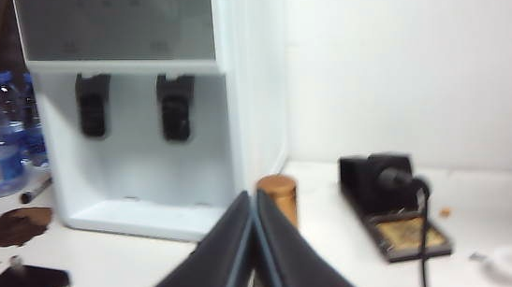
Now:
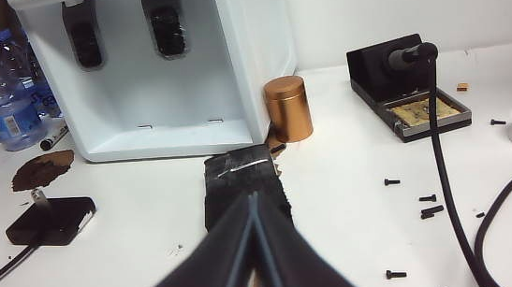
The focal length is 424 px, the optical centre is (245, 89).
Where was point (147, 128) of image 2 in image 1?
[133, 200]
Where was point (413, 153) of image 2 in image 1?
[396, 277]
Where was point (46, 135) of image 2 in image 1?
[26, 185]
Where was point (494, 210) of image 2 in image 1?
out of view
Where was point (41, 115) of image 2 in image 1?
[23, 161]
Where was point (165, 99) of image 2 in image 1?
[157, 175]
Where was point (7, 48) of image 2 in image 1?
[4, 89]
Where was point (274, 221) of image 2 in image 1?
on the gripper
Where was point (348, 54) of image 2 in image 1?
[341, 161]
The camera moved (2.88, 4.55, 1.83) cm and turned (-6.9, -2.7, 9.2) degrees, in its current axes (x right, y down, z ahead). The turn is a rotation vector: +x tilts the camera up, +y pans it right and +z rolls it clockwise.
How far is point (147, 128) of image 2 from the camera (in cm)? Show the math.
Match in image 1: (133, 200)
Lens distortion: small
Without the rotation = (133, 200) rotated by (6.9, 2.7, -9.2) degrees = (171, 160)
Parallax in y = 160 - 128 = 32 px
Pixels from centre = 160 - 89 = 71 px
Depth = (focal length × move down - pixels from centre × move ahead) / parallax = (424 × 4.55 - 71 × 1.83) / 32 = (1929.2 - 129.93) / 32 = 1799.27 / 32 = 56.2 cm
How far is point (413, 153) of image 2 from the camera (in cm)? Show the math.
Match in image 1: (396, 277)
Lens distortion: small
Without the rotation = (396, 277) rotated by (6.9, 2.7, -9.2) degrees = (436, 195)
Parallax in y = 195 - 153 = 42 px
Pixels from centre = 195 - 89 = 106 px
Depth = (focal length × move down - pixels from centre × move ahead) / parallax = (424 × 4.55 - 106 × 1.83) / 42 = (1929.2 - 193.98) / 42 = 1735.22 / 42 = 41.3 cm
